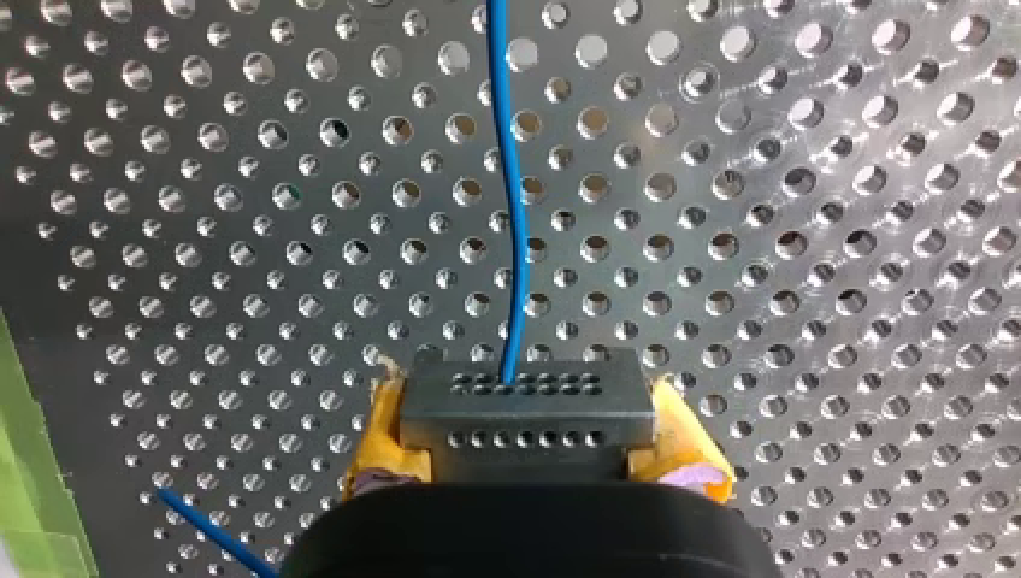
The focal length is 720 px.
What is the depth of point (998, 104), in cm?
20.2
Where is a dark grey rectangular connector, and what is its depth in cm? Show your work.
Position in the image: (547, 427)
Opposite edges: (400, 418), (653, 414)
Span in pixels = √((653 − 400)² + (418 − 414)²) = 253 px
Real span ≈ 4.1 cm
Distance from the camera = focal length × real span / span in pixels = 720 × 4.1 / 253 = 11.7 cm
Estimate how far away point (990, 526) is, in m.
0.266
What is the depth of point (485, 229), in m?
0.236
